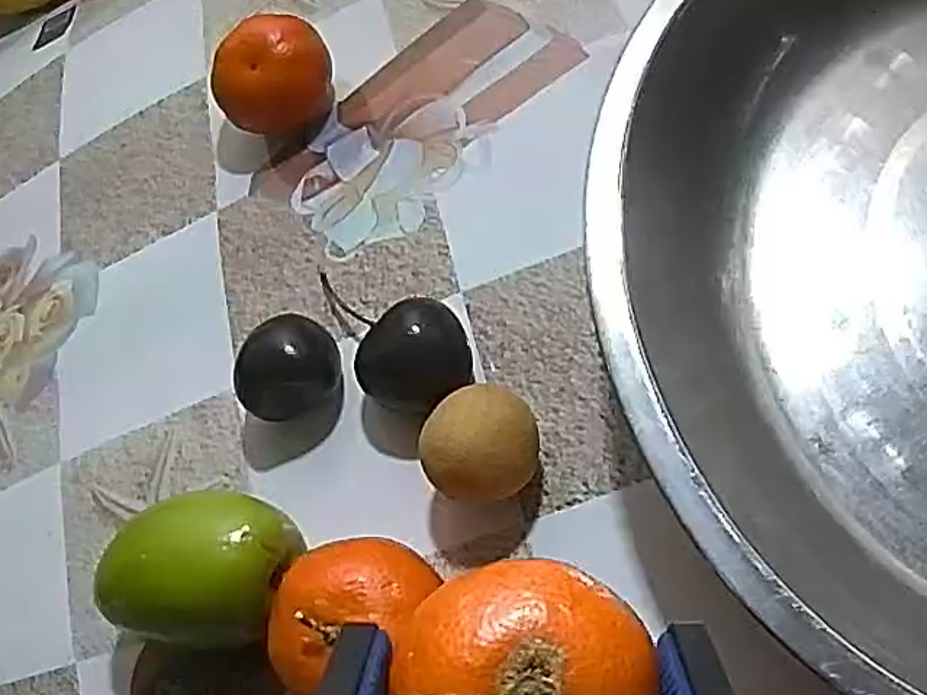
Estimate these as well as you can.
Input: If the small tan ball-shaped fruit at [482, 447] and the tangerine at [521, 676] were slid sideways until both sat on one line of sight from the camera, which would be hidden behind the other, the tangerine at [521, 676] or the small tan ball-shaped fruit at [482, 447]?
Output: The small tan ball-shaped fruit.
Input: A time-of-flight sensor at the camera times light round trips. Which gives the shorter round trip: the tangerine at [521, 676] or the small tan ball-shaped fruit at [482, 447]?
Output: The tangerine.
